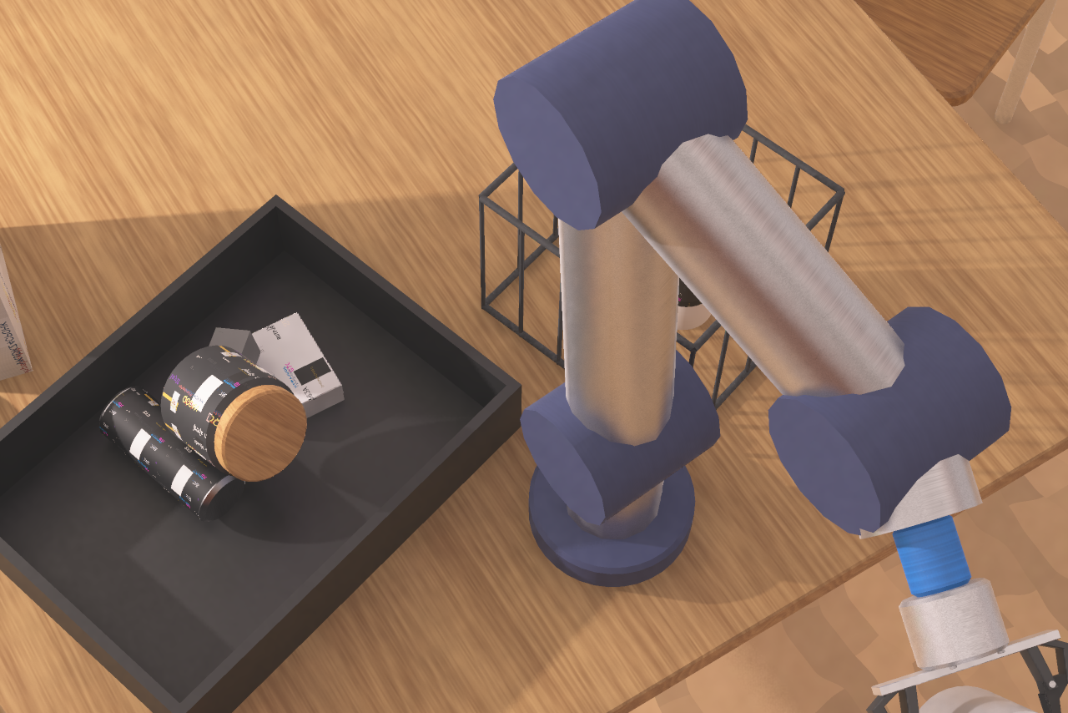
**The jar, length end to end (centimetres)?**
12

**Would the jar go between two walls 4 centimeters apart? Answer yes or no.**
no

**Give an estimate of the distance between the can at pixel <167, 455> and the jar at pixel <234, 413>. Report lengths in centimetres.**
12

